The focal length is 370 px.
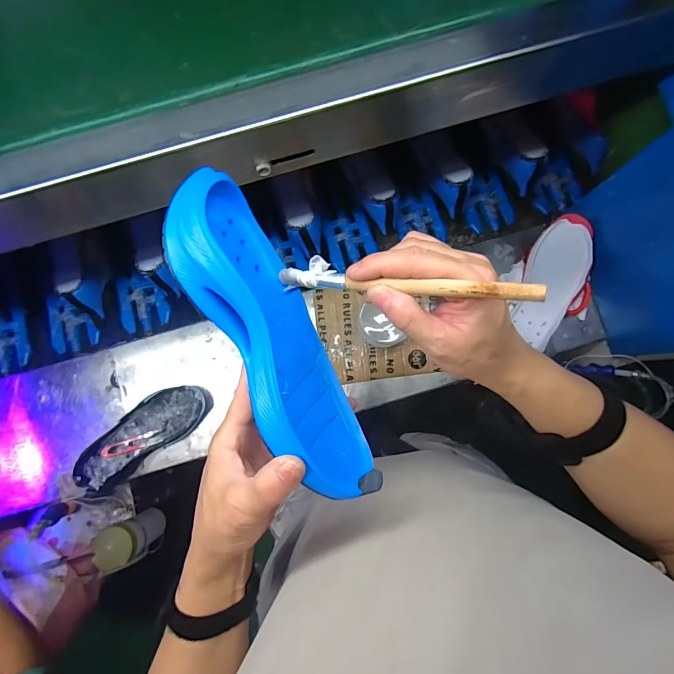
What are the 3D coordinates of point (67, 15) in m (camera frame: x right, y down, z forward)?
(-0.245, -0.292, 0.339)

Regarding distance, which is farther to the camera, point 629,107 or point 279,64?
point 629,107

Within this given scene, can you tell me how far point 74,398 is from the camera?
69.1 cm

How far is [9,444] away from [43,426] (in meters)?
0.067

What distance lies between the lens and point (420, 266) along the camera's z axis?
9.15 inches

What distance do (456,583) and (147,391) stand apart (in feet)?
2.027

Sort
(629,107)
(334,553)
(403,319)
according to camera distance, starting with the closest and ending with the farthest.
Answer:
1. (403,319)
2. (334,553)
3. (629,107)

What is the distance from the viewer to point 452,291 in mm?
229

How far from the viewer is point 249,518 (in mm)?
249

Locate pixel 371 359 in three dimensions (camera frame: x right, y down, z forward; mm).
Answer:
(64, 41, 676)

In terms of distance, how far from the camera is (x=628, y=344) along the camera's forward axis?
2.227 feet

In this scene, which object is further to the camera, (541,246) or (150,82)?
(541,246)

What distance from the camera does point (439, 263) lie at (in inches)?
9.09

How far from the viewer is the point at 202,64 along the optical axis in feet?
1.089

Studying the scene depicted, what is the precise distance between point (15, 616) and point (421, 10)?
1.071 m

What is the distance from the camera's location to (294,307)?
0.982ft

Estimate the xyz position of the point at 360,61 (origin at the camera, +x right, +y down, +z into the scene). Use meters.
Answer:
(0.020, -0.236, 0.320)

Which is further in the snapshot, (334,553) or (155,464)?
(155,464)

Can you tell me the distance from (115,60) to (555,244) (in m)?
0.674

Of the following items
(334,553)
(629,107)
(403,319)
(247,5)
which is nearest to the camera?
(403,319)

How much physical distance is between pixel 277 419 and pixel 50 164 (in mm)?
302

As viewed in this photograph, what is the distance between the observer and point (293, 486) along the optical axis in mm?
235

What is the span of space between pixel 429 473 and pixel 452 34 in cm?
41.1
